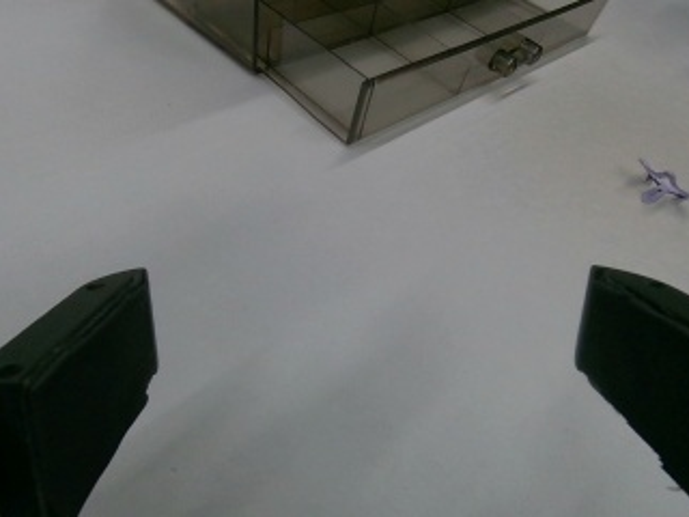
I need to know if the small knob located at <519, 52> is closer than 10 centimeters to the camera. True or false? false
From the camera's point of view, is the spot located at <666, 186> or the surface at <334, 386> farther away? the spot located at <666, 186>
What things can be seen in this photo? There is a see-through open drawer with its case, a small purple object, a white surface and two dark gripper fingers.
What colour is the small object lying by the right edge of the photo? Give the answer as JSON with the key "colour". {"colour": "purple"}
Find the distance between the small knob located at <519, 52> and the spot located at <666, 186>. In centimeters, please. about 9.7 centimeters
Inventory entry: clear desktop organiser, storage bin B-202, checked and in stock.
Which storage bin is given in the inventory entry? The storage bin given is B-202.
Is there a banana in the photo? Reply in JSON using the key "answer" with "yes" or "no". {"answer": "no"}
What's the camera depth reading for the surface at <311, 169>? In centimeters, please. about 19.0 centimeters
